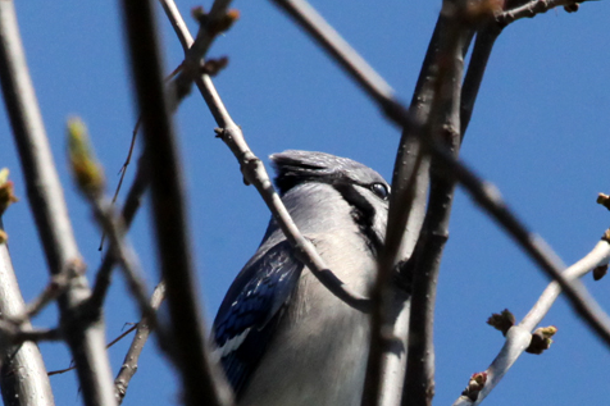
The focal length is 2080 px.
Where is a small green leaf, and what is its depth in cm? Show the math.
Position in the image: (83, 159)
Edges: (71, 119), (95, 195)
Apparent span = sqrt((95 - 71)^2 + (195 - 119)^2) = 80 px
Actual span ≈ 2.7 cm
Depth = focal length * actual span / apparent span = 2080 * 2.7 / 80 = 70.2 cm
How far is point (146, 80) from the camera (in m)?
0.647
